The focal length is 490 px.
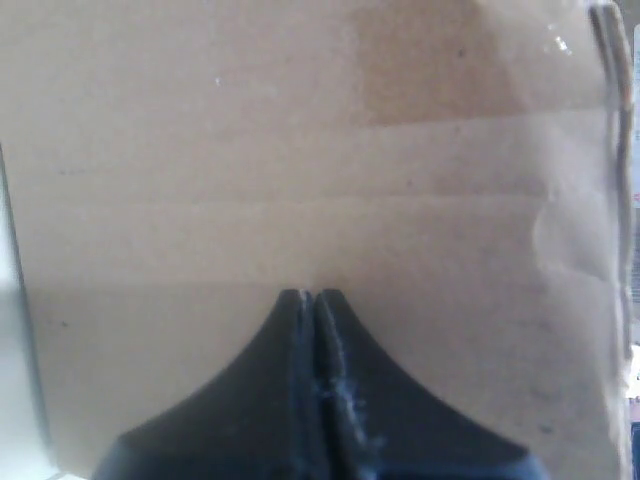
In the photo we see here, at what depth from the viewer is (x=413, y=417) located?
65 mm

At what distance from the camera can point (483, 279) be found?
11.4 centimetres

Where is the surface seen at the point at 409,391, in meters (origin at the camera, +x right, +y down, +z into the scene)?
(0.013, 0.026, 0.073)

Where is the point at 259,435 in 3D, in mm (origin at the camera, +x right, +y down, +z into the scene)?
(-7, 25, 58)

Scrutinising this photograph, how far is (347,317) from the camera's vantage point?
0.328ft

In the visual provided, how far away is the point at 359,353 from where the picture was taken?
0.085 metres

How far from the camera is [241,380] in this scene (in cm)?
7.5

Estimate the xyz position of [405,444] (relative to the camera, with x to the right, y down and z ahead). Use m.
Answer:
(0.010, 0.026, 0.056)

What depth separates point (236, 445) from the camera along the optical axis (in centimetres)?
5.5

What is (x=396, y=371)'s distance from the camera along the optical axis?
3.15 inches

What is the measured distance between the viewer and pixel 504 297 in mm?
113

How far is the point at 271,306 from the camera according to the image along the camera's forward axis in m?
0.141
